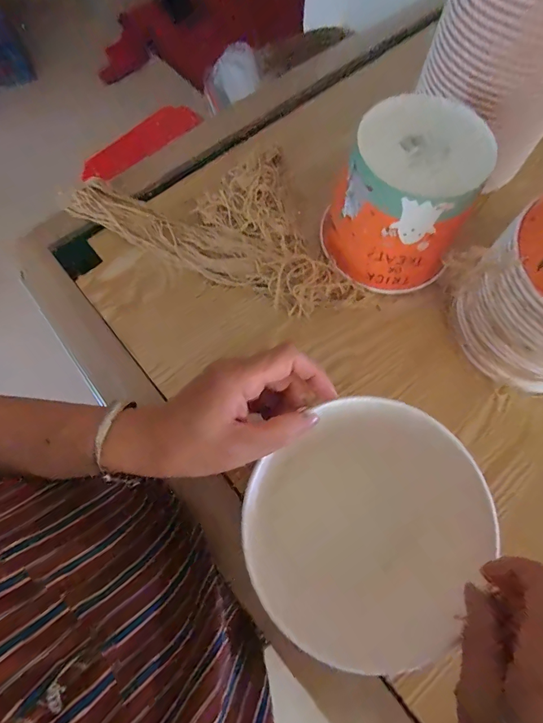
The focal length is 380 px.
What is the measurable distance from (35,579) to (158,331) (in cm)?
27.6

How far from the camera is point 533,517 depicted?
1.219 ft

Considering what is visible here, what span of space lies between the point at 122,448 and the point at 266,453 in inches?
3.83

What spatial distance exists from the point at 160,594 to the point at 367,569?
166 mm

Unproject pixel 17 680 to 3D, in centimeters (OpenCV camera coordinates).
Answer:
(-12.4, 15.6, 18.6)

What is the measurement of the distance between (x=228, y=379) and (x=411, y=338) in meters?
0.27

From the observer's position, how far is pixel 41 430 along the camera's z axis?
0.942ft

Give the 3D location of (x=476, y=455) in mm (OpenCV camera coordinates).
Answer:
(211, 97, 394)

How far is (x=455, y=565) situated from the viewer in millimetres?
270

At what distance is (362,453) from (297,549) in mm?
97

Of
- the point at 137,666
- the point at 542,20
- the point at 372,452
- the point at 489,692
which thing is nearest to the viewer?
the point at 489,692

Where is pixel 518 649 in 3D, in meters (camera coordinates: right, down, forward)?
(0.118, 0.138, 0.183)

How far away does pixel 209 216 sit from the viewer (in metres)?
0.46

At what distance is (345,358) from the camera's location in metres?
0.43

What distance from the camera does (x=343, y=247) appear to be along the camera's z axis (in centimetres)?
42.2

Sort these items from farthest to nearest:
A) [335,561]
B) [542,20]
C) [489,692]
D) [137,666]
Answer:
[542,20], [335,561], [137,666], [489,692]

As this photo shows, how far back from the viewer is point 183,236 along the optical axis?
0.46 m

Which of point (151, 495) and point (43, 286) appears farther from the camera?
point (43, 286)

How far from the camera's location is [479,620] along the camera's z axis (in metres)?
0.21

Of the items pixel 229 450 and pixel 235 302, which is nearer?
pixel 229 450

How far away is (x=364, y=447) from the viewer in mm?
338

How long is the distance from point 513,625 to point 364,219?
335mm

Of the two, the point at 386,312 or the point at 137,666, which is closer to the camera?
the point at 137,666
